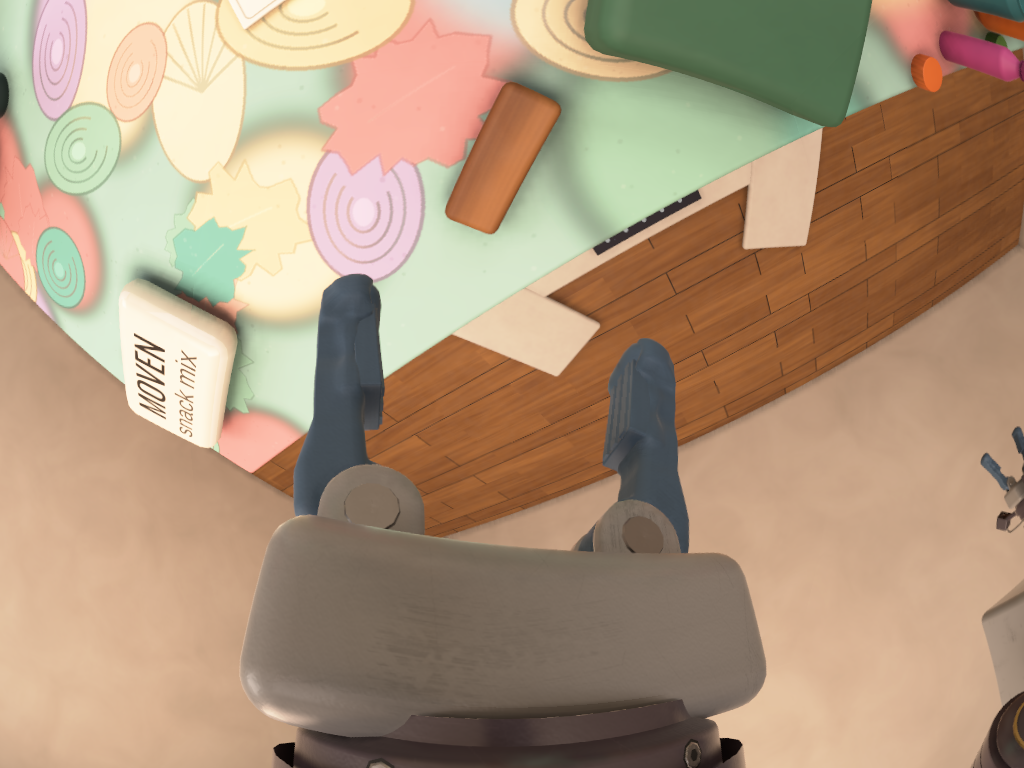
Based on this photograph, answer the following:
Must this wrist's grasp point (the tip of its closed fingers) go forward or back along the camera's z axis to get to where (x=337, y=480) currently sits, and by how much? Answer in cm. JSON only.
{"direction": "back", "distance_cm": 5.8}

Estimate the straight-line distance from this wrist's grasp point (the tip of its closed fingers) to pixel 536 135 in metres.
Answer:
0.237

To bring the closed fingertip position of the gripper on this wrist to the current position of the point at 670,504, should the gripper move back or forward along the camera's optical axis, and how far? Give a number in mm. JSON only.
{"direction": "back", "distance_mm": 39}

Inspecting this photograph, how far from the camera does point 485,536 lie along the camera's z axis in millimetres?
2276

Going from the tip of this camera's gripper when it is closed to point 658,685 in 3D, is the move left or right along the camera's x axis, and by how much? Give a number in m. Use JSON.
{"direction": "right", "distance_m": 0.020}

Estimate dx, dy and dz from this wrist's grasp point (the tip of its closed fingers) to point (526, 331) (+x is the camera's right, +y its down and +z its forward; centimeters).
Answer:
(5.0, -15.7, 121.8)

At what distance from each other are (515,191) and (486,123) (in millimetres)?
63

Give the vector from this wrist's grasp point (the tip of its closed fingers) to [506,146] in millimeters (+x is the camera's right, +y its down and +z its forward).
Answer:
(-2, -170, 162)

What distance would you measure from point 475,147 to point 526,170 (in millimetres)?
45

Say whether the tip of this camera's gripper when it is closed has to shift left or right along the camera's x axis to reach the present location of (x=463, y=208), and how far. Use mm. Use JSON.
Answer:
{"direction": "left", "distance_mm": 38}

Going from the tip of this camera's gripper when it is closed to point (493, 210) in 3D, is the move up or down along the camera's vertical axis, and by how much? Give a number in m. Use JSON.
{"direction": "up", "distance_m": 0.130}

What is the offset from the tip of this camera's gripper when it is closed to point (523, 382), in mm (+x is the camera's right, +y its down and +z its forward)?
(45, 10, 1416)

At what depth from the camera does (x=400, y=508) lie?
64 millimetres

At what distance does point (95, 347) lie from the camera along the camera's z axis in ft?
1.359

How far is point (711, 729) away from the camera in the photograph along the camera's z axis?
0.111 feet

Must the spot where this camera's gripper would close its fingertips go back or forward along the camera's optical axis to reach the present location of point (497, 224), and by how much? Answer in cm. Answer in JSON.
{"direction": "forward", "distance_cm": 21.2}

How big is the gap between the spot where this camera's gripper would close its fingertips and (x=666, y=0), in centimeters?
24.8

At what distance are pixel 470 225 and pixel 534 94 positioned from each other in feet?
0.406

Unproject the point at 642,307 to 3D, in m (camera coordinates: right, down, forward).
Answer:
(0.436, -0.255, 1.313)

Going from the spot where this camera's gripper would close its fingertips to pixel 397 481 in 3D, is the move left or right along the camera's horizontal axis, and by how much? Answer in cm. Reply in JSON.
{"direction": "left", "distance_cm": 1.7}
